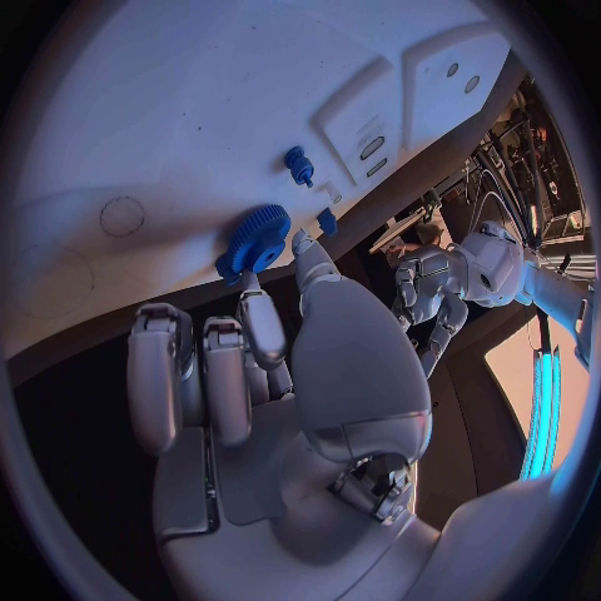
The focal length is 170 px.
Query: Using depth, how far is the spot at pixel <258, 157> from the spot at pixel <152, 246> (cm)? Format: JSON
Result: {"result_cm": 7.7}
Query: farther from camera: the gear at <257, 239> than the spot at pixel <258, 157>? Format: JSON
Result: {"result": true}
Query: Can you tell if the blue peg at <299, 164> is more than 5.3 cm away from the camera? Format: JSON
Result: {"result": true}
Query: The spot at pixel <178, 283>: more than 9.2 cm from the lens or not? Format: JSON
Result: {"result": true}
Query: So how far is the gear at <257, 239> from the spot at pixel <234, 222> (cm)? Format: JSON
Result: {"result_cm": 2.1}
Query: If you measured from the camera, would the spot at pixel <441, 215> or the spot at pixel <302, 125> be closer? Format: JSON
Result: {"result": "spot at pixel <302, 125>"}
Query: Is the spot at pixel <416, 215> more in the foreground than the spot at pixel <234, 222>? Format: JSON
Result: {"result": false}
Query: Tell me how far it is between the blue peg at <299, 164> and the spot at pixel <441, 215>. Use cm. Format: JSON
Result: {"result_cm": 169.1}
